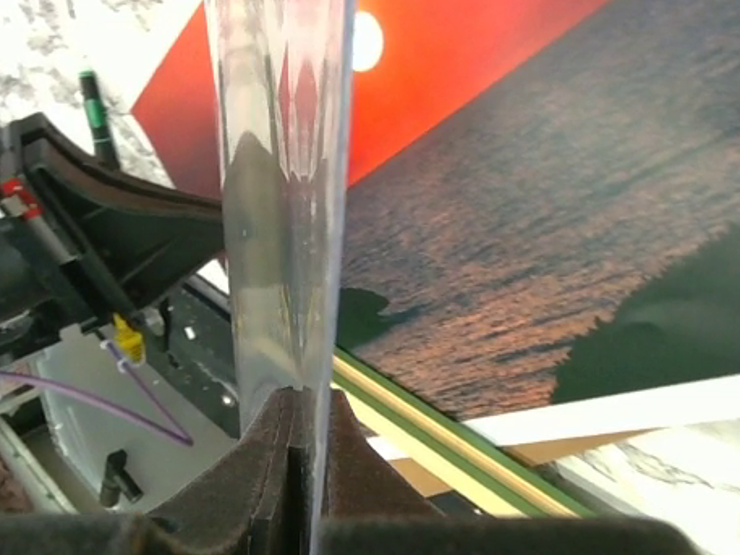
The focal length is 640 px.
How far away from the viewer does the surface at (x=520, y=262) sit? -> It's about 0.27 m away.
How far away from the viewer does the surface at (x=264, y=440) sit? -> It's about 0.10 m away.
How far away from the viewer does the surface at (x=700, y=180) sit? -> It's about 0.22 m away.
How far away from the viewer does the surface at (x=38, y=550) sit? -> It's about 0.03 m away.
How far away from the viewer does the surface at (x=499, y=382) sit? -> It's about 0.31 m away.
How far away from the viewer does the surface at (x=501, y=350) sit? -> It's about 0.30 m away.
